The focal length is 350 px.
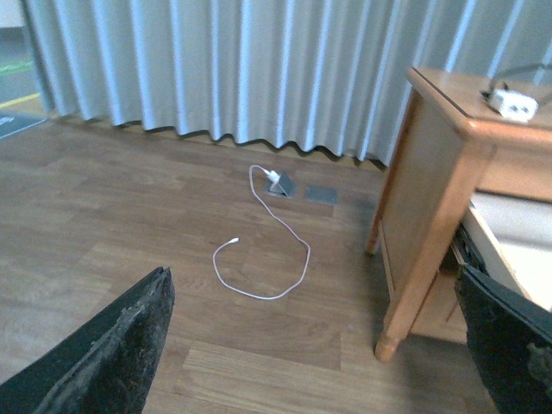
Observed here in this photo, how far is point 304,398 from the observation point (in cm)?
62.3

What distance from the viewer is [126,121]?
164.7 centimetres

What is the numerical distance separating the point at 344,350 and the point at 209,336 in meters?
0.286

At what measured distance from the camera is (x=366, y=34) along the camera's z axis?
1.303 meters

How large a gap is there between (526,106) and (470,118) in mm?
76

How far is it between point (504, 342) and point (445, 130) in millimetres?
491

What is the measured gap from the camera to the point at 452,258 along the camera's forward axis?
1.727ft

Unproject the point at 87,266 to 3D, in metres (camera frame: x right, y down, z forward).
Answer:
(-0.477, 0.139, 0.863)

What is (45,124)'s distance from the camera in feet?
5.306

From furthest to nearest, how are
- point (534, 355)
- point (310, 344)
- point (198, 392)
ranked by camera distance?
point (310, 344) > point (198, 392) > point (534, 355)

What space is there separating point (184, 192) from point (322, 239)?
510mm

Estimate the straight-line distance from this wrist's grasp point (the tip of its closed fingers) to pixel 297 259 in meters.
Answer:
0.871

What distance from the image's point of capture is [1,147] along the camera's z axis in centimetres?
137.0

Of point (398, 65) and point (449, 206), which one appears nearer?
point (449, 206)

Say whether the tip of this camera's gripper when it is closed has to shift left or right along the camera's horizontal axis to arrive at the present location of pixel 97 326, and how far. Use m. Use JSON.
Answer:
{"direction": "left", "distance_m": 0.046}

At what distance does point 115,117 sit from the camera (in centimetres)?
159.8

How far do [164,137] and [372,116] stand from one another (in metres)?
0.949

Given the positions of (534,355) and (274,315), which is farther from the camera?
(274,315)

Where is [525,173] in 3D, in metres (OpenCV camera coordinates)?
(0.320, -0.049, 0.437)

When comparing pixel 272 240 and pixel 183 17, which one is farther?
pixel 183 17

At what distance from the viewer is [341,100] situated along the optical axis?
1.447 metres

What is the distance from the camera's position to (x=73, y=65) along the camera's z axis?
149.3 cm

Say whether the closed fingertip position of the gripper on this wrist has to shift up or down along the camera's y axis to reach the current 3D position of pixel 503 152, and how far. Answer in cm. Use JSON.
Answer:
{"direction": "up", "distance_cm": 9.6}

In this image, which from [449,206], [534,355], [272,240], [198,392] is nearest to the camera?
[534,355]

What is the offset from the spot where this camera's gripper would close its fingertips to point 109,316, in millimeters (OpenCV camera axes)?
(-45, 1, -28)

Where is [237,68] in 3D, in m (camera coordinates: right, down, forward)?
(-0.159, -0.592, 1.416)

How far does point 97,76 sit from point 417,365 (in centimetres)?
166.6
